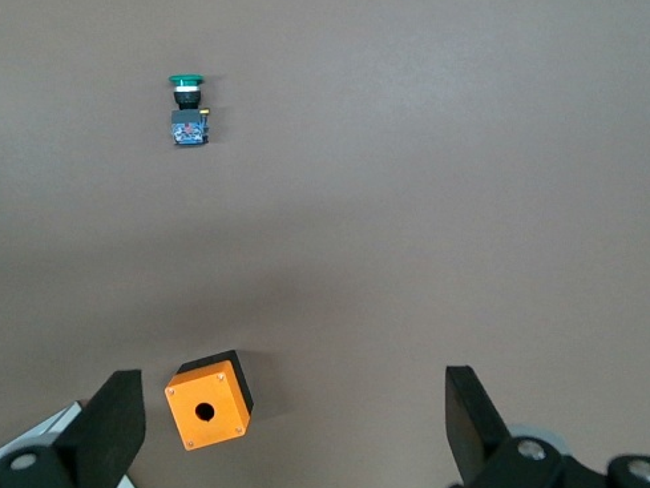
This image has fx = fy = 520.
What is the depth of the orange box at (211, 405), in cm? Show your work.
Actual size ≈ 9.7 cm
Endpoints: (198, 359), (221, 441)
Apparent size = √((221 − 198)² + (441 − 359)²) = 85 px
Depth = focal length × actual size / apparent size = 520 × 9.7 / 85 = 59.3 cm
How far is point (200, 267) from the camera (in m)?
0.621
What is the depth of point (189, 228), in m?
0.616
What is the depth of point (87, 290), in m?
0.628
